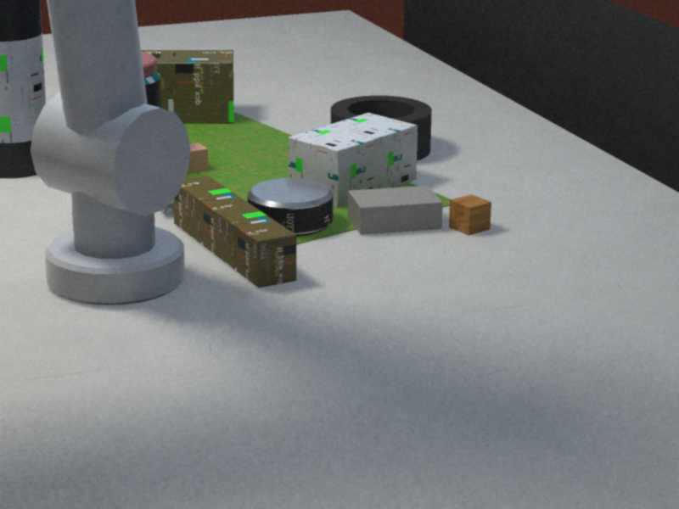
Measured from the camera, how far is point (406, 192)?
1.69m

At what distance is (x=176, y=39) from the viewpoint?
2.40m

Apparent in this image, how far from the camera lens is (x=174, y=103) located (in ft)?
6.55

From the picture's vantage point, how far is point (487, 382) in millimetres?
1347

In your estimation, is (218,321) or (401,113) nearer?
(218,321)

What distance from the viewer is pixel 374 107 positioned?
6.365 ft

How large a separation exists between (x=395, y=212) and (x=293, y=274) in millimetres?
165

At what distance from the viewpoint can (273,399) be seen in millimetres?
1314

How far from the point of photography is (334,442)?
1247 millimetres

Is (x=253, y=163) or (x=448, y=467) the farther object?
(x=253, y=163)

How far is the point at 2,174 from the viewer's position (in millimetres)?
1812

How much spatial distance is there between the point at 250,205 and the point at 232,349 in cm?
23.2

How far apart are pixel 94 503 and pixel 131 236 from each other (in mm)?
385

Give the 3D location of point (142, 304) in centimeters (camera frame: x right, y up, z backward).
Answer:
(-17.4, -4.4, -148.9)

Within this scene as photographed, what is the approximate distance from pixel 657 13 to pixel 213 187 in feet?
13.07

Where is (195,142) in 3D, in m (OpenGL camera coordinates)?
(-0.165, 0.129, -1.940)

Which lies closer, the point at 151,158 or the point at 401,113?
the point at 151,158

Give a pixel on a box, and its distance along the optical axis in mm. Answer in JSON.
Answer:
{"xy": [356, 154], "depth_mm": 1731}
